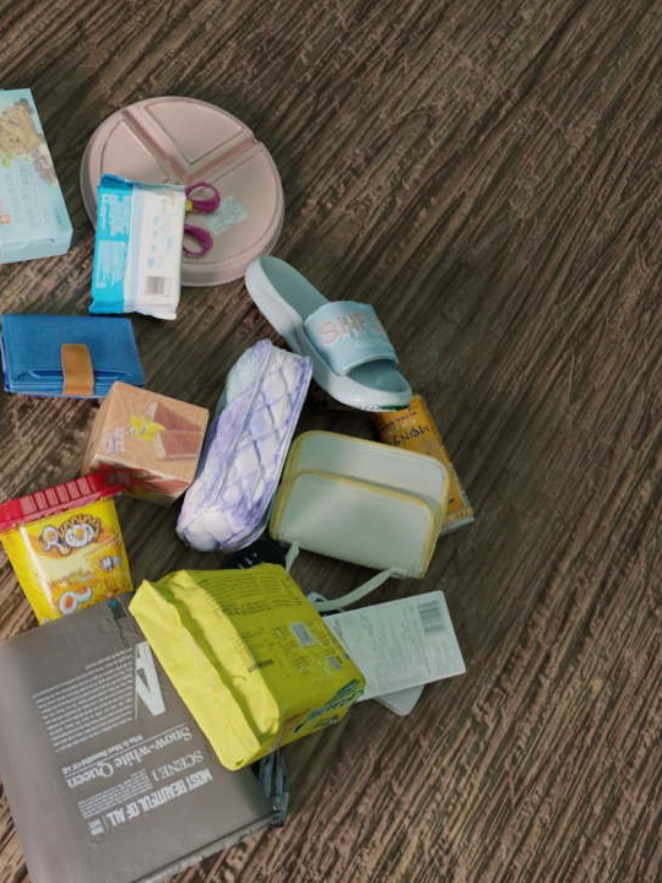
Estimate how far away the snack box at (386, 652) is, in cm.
109.1
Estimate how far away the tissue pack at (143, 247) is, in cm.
112.9
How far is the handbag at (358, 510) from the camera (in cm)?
110.1
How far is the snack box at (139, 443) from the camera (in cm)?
107.0
